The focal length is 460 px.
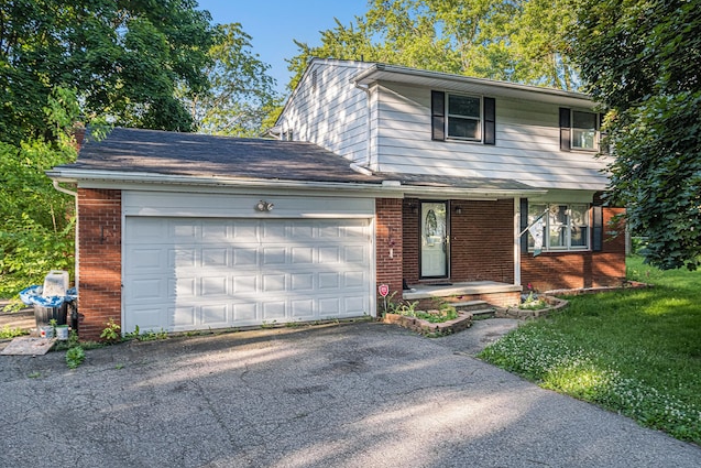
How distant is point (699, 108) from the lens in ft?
17.6

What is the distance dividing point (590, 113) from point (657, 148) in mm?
7028

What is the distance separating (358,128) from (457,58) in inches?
884

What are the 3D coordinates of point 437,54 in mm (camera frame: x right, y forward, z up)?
(5593, 29663, 11541)

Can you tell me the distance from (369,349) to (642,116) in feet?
16.0

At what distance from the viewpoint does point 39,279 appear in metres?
7.91

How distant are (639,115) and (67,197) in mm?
9010

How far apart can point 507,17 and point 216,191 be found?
88.4 feet

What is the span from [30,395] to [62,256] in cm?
351

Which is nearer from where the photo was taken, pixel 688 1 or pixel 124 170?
pixel 688 1

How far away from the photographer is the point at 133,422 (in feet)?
14.2

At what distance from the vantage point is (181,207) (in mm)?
7501

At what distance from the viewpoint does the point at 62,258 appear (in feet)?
25.8

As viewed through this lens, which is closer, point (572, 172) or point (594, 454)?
point (594, 454)

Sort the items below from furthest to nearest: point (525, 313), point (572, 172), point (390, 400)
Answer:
point (572, 172) > point (525, 313) > point (390, 400)

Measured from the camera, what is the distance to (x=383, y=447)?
3873 mm

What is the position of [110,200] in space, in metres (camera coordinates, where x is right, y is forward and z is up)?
(-3.67, 7.04, 0.50)

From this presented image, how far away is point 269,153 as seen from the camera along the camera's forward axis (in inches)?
411

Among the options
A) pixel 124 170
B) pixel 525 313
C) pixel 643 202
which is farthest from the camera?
pixel 525 313

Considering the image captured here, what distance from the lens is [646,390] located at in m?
5.02

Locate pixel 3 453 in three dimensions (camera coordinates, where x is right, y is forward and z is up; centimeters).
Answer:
(-279, 371, -176)

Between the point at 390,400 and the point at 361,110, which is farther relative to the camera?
the point at 361,110

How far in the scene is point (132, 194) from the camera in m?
7.17
